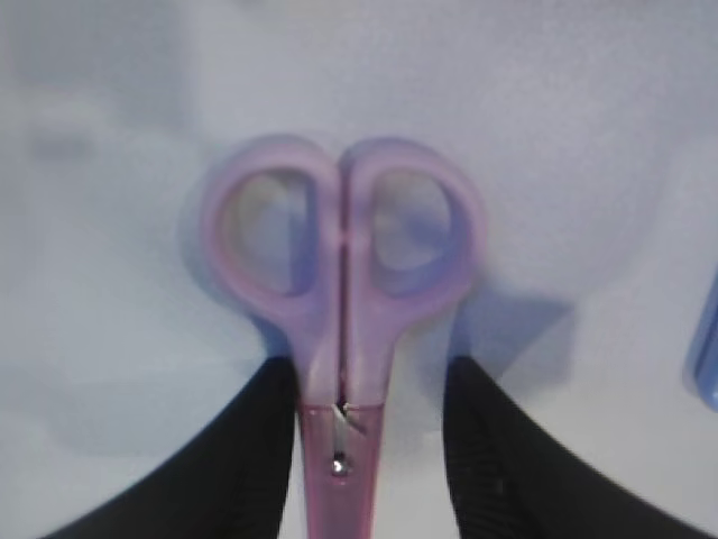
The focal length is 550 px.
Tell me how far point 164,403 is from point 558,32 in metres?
0.107

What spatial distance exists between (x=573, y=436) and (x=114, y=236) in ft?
0.352

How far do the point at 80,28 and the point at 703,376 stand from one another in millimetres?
136

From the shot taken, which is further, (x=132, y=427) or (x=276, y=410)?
(x=132, y=427)

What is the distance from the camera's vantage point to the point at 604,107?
0.316 feet

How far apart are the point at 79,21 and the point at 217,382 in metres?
0.073

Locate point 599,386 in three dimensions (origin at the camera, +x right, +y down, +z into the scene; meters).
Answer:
(0.052, 0.029, 0.121)

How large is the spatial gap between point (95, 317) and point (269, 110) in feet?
0.183

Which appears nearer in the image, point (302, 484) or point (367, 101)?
point (367, 101)

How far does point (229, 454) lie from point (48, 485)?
0.079m

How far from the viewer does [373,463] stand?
0.121 m

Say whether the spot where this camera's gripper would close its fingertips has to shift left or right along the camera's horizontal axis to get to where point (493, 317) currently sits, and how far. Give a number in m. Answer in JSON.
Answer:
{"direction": "right", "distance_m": 0.025}

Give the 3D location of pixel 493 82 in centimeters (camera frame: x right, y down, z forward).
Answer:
(2.3, -2.9, 9.4)

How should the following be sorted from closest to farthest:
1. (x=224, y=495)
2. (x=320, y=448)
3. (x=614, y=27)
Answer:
1. (x=224, y=495)
2. (x=614, y=27)
3. (x=320, y=448)

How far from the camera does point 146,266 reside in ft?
0.354

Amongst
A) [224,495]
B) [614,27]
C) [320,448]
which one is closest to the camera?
[224,495]

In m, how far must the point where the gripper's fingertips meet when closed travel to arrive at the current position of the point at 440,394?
0.015

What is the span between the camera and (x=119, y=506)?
0.222ft

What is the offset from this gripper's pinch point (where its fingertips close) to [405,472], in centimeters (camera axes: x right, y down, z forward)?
(0.9, 2.0, 1.0)

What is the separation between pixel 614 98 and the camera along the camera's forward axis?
96mm

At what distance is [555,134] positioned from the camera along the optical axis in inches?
3.86

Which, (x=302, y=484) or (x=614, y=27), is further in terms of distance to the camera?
(x=302, y=484)

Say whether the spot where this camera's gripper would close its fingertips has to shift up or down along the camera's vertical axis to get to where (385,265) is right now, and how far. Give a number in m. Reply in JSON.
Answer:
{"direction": "up", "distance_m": 0.029}

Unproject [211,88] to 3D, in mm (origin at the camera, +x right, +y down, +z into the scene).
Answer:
(-25, -28, 94)

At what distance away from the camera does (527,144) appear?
0.099 metres

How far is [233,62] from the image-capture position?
0.303ft

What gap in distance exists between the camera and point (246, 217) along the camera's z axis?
0.333 feet
